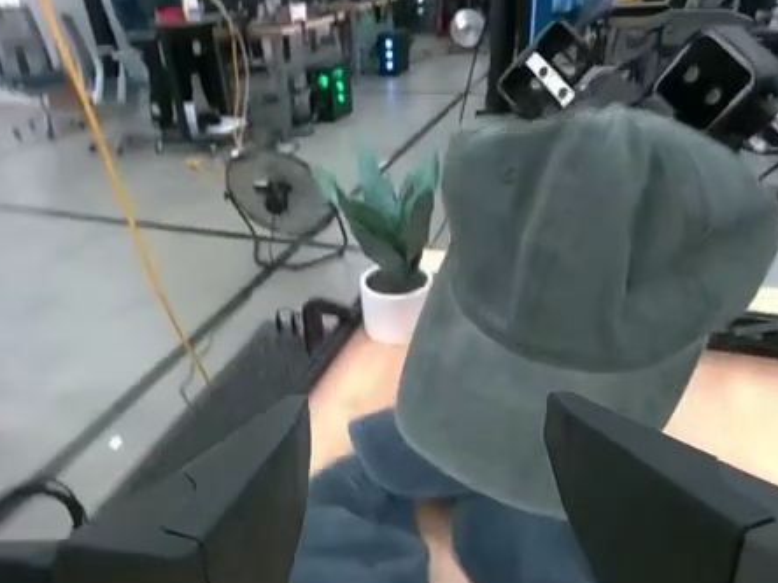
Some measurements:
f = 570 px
Centering the claw on the blue cloth at (358, 576) means moving it 0.02 metres to the left and 0.25 metres down.
Along the tool axis, the blue cloth at (358, 576) sits beyond the tool tip by 0.21 metres.
